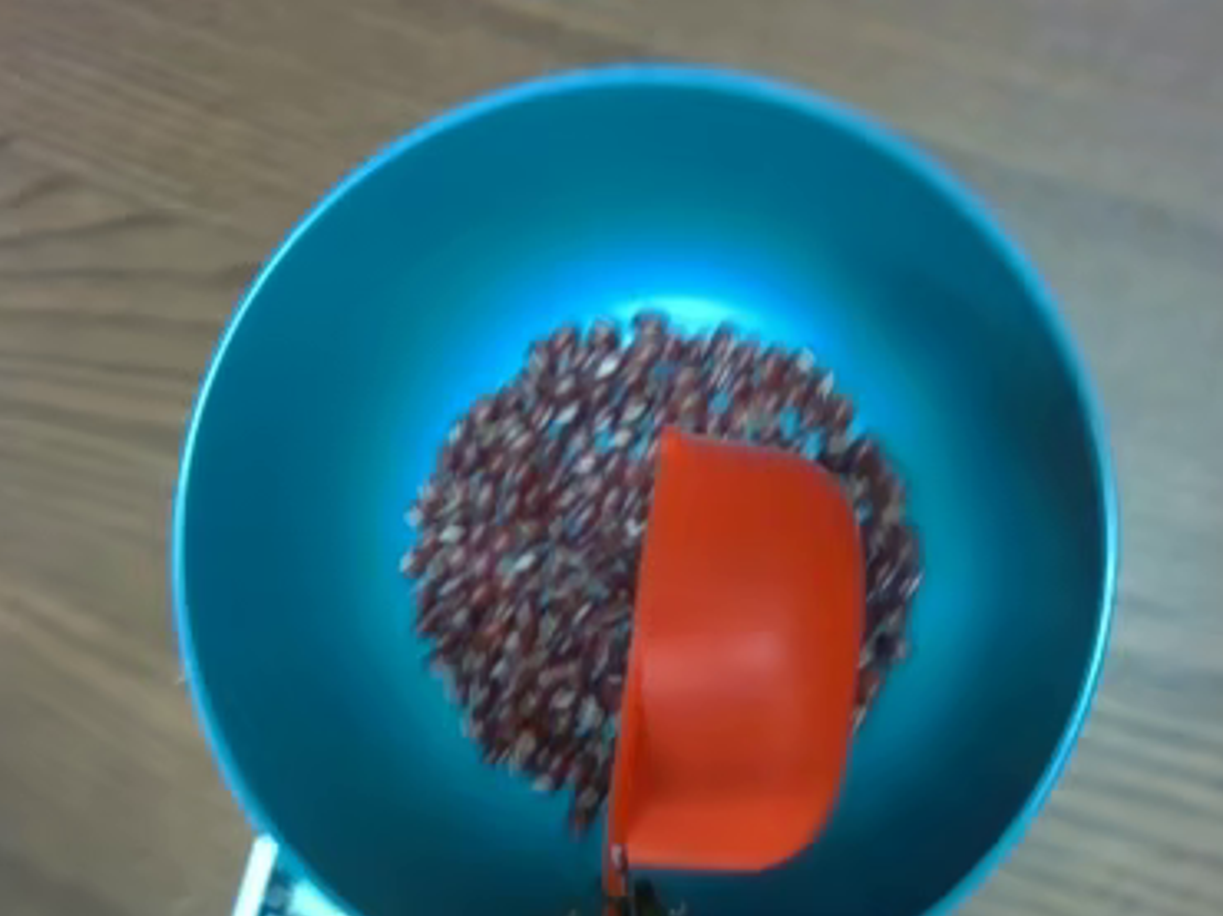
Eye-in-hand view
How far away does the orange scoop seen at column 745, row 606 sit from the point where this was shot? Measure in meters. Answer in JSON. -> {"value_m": 0.132}
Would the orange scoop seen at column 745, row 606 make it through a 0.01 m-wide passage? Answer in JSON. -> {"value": false}
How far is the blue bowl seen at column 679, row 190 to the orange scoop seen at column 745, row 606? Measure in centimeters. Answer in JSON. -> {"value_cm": 11.8}
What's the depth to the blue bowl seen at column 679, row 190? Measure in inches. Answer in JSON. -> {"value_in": 8.5}
